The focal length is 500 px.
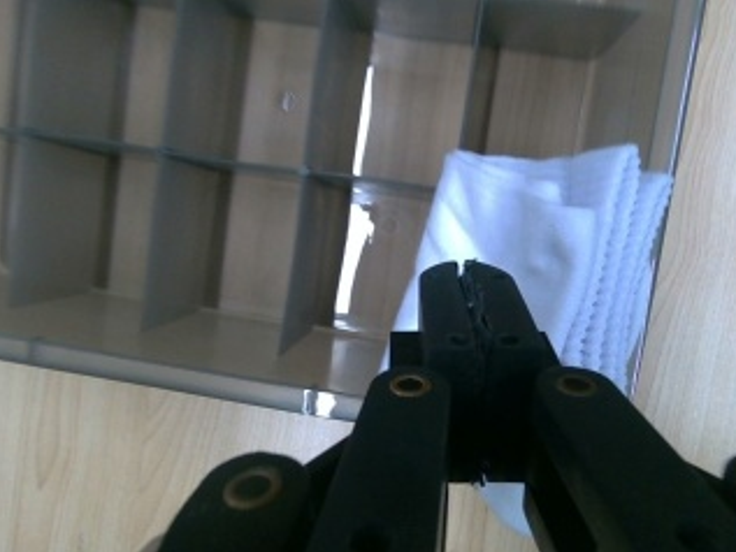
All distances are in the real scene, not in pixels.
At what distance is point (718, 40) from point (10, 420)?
1.290 ft

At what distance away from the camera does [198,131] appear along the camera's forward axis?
0.225 m

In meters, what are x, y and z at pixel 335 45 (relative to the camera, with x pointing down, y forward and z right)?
(-0.094, 0.206, -0.013)

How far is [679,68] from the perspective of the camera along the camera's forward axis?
147 mm

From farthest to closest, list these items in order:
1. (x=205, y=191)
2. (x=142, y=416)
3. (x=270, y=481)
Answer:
(x=142, y=416)
(x=205, y=191)
(x=270, y=481)

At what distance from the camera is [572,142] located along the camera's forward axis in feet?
0.729

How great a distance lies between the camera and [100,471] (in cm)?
27.1

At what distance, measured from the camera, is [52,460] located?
27.4 cm

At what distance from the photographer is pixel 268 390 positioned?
0.171m

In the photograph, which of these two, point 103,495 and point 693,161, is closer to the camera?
point 693,161

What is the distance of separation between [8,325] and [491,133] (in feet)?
0.687

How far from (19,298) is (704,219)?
301 millimetres

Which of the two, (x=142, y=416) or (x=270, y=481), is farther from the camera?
(x=142, y=416)

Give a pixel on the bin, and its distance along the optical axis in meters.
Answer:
[205,335], 0.217 meters

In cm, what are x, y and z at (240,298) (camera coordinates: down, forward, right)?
(1.1, 25.2, -6.2)

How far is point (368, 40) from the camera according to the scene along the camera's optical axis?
0.233 m

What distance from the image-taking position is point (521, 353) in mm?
75

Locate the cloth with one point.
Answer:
(549, 226)

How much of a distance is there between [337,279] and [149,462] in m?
0.138
